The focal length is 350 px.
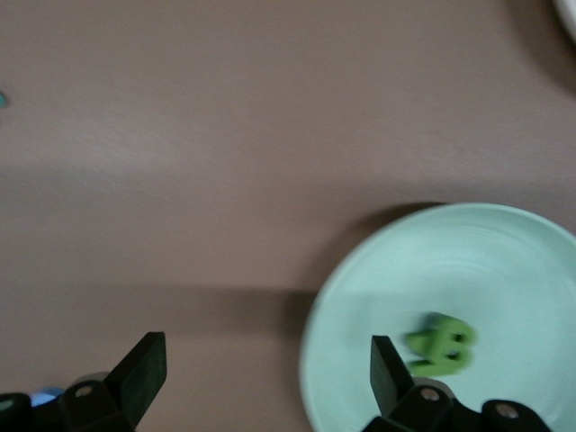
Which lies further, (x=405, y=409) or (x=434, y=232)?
(x=434, y=232)

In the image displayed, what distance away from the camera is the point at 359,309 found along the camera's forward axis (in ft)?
0.74

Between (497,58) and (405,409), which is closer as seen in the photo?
(405,409)

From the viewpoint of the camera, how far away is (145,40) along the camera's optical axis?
21.0cm

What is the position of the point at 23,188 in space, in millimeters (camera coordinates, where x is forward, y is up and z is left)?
(218, 20, 168)

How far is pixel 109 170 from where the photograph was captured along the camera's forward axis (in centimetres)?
21.8

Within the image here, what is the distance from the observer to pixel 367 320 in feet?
0.75

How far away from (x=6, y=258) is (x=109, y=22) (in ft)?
0.53

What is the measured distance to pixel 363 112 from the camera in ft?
0.72

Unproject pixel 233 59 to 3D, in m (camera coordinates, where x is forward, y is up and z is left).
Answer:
(0.213, 0.098, 0.035)

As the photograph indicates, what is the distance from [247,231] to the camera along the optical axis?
0.23 meters

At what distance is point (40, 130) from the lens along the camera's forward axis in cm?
21.4

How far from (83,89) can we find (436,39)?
220 mm

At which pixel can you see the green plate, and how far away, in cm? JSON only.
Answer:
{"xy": [504, 261], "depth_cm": 22.2}

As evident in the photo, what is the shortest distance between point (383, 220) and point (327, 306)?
2.60 inches

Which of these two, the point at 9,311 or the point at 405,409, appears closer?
the point at 405,409

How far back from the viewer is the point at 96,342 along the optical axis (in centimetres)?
23.0

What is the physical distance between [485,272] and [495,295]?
0.02 metres
